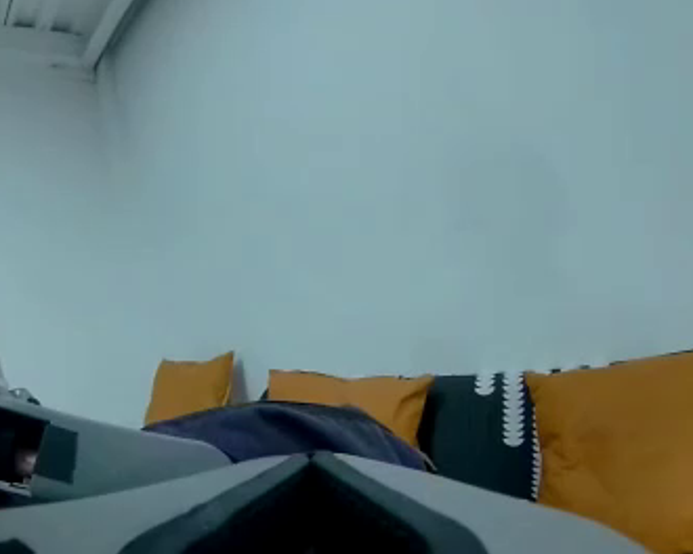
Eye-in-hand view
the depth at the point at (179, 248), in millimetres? 1343
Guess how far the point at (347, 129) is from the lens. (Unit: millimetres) 875
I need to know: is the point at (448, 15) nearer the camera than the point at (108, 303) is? yes
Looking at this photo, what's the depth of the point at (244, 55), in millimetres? 1017
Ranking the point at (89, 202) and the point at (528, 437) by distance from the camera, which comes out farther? point at (89, 202)
